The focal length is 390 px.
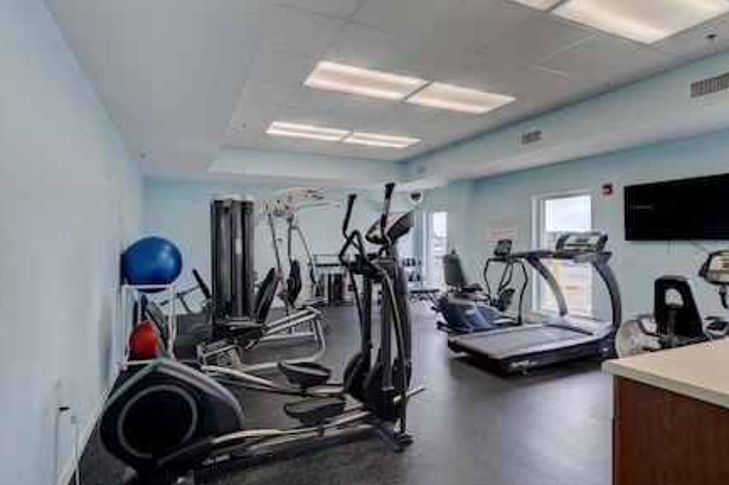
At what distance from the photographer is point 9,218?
1418mm

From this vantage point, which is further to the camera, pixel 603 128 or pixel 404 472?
pixel 603 128

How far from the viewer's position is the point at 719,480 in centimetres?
120

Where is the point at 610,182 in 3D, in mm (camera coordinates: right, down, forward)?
(3440, -839, 5862)

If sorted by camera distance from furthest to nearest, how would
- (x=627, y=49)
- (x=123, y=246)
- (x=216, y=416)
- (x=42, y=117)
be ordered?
(x=123, y=246)
(x=627, y=49)
(x=216, y=416)
(x=42, y=117)

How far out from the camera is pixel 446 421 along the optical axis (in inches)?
118

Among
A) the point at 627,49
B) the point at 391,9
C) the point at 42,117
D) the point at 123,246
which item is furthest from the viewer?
the point at 123,246

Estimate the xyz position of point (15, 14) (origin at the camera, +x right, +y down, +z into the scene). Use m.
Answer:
(-1.44, -0.93, 1.54)

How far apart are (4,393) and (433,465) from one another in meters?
2.17

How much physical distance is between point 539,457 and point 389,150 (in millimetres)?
5742

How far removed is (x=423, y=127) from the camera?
5.96 metres

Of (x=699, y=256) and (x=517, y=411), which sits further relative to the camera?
(x=699, y=256)

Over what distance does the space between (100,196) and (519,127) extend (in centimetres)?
529

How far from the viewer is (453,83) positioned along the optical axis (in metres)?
4.35

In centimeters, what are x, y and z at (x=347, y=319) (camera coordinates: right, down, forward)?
(-34, 136, 693)

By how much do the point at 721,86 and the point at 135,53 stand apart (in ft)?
15.9

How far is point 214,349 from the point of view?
12.7 ft

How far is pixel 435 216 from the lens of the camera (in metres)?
9.57

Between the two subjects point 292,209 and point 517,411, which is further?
point 292,209

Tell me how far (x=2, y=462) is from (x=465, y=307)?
4.86 metres

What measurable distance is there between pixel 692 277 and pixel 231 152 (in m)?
6.72

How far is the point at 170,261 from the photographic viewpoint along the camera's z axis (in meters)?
4.37

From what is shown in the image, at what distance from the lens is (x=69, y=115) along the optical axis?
226cm
